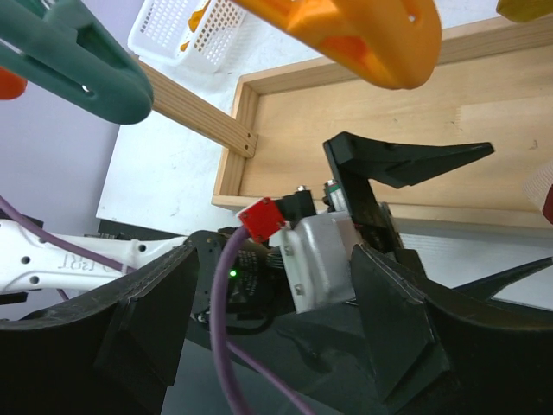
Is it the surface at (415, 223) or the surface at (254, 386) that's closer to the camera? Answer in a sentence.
The surface at (415, 223) is closer.
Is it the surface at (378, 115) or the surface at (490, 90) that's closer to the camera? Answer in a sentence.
The surface at (490, 90) is closer.
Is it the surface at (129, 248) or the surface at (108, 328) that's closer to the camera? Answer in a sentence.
The surface at (108, 328) is closer.
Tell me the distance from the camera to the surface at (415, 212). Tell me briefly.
Estimated at 38.2 centimeters.
